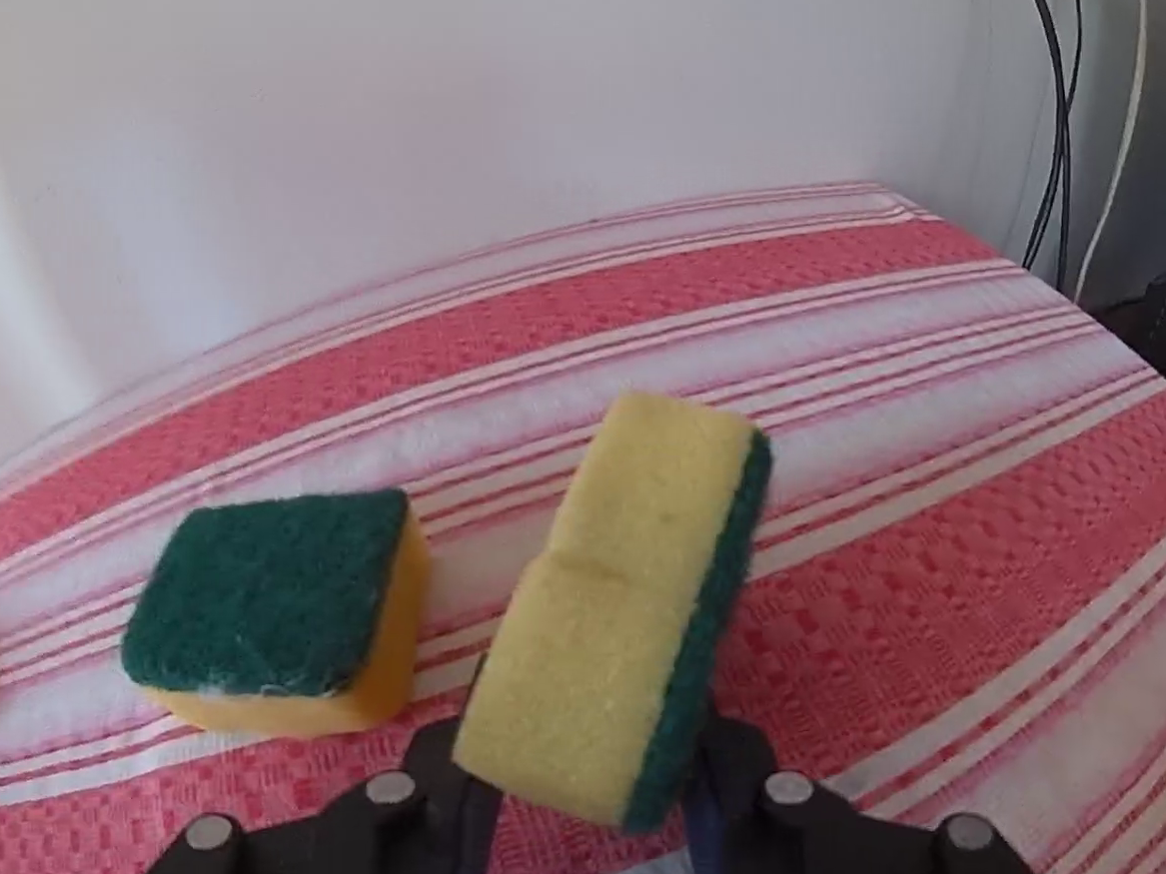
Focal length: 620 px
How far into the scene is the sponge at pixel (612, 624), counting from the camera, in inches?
2.9 in

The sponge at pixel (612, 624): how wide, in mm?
27 mm

